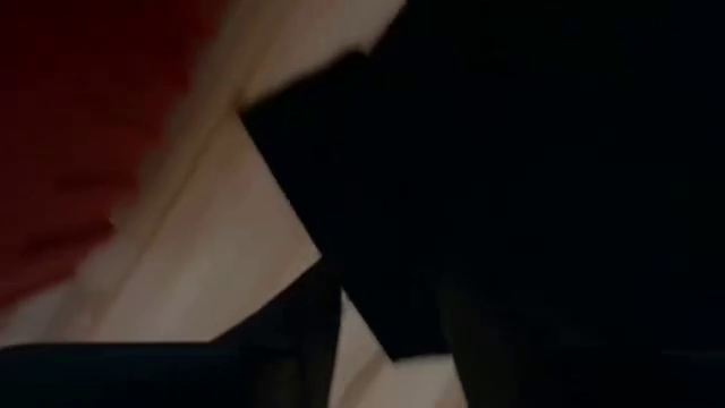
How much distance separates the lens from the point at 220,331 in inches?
9.95

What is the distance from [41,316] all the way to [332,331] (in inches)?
10.79

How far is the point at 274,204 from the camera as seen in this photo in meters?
0.245

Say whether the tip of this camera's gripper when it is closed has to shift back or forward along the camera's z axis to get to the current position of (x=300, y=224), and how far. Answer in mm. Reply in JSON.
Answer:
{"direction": "forward", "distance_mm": 137}

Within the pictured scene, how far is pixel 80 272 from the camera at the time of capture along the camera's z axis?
0.247 metres

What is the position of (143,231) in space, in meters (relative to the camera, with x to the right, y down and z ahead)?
(-0.149, 0.016, 0.245)

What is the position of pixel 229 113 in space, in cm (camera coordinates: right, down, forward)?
(-8.9, -6.1, 23.8)

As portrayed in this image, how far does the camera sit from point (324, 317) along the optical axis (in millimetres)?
74

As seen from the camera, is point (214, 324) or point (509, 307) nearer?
point (509, 307)

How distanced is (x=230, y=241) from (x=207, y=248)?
1.6cm

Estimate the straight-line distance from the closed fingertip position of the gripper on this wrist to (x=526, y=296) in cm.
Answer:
16.0

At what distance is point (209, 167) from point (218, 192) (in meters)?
0.017

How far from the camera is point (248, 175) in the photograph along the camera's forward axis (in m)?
0.242

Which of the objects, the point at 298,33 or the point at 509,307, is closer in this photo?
the point at 509,307

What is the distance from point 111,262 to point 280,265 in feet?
0.376

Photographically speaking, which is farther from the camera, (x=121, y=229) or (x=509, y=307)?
(x=121, y=229)

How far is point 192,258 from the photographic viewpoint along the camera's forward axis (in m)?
0.247

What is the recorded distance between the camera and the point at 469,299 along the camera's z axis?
0.275 feet

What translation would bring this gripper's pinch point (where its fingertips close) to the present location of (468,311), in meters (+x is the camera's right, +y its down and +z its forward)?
(0.013, 0.005, -0.026)

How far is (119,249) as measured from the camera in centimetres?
24.6

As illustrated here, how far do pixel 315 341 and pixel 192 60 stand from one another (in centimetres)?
22.2

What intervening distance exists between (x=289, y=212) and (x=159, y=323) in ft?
0.393

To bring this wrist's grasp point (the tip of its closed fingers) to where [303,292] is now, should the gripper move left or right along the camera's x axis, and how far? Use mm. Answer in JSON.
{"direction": "left", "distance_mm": 24}

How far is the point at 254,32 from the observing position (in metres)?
0.234

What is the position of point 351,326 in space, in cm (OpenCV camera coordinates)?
(-1.0, 8.3, 25.3)
